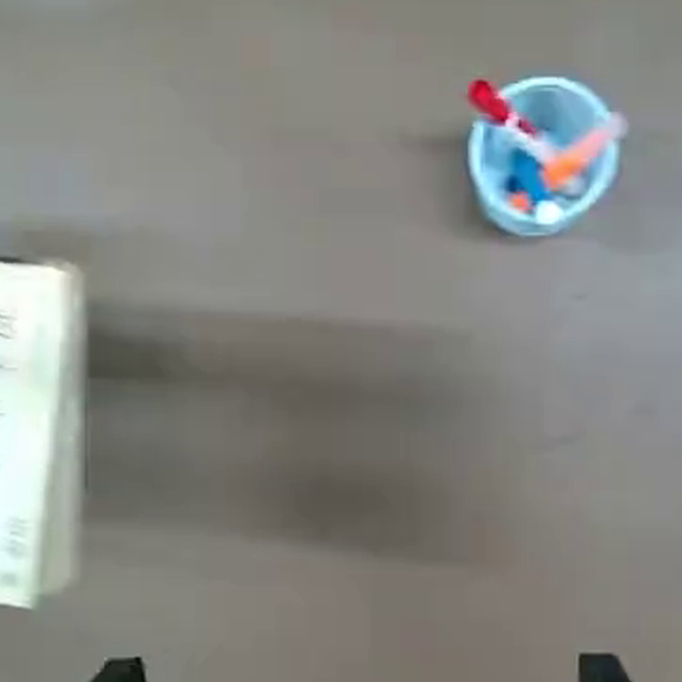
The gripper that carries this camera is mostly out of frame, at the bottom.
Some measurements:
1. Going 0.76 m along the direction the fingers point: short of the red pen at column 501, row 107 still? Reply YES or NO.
NO
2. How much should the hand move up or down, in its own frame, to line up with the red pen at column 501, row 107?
0.199 m up
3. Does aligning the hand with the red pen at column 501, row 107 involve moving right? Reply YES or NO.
YES
